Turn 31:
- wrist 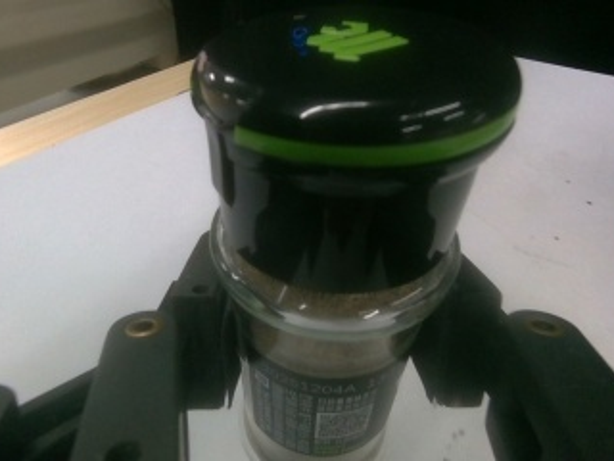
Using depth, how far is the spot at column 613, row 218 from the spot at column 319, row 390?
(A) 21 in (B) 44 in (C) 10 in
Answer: C
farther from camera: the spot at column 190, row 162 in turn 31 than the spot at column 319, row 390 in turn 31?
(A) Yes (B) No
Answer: A
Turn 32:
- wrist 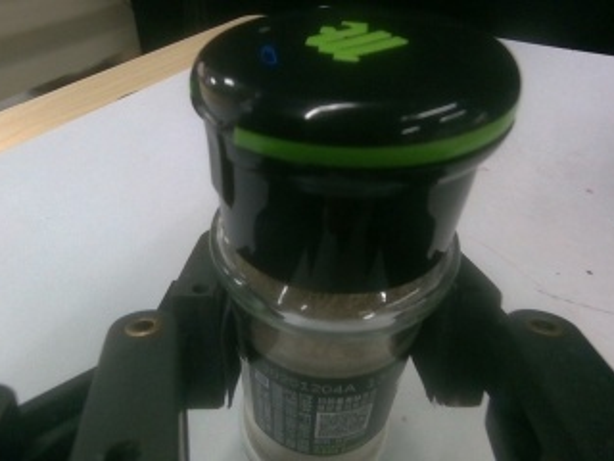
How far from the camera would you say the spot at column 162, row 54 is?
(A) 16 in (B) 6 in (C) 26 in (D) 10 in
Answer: A
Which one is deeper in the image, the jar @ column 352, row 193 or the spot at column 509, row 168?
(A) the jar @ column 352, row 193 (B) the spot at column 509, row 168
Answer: B
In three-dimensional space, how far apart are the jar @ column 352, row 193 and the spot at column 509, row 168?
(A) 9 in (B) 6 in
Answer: A
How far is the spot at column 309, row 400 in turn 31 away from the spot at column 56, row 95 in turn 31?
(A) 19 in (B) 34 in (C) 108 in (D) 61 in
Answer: D
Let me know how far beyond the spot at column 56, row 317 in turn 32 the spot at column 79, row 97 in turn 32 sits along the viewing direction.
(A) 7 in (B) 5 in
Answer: A
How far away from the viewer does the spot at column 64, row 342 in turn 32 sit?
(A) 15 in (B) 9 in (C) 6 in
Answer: C
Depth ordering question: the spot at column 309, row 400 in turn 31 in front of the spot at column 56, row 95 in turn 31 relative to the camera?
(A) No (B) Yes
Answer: B
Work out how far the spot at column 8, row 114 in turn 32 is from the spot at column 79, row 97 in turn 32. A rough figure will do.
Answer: 2 in
